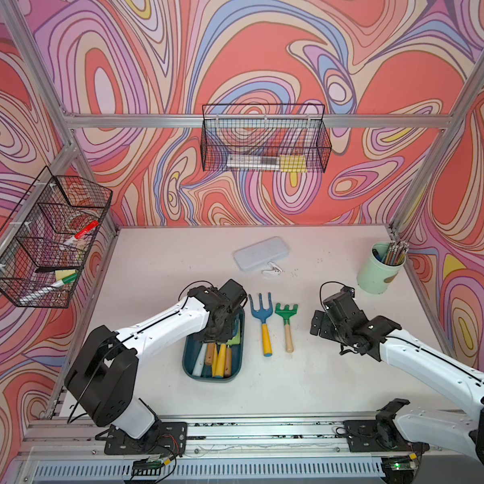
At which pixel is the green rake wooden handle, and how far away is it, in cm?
(286, 313), 97.4 cm
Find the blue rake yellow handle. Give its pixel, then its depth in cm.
(264, 314), 97.2 cm
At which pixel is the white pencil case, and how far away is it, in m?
(257, 254), 1.121 m
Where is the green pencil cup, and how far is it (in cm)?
(379, 268), 92.7 cm
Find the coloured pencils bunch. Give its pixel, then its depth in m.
(397, 250), 0.914 m
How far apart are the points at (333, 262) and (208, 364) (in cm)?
59.2
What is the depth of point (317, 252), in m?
1.146
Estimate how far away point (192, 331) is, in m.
0.573
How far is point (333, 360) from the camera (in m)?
0.885
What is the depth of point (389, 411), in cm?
66.9
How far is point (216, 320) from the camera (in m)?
0.621
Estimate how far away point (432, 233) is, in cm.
104.3
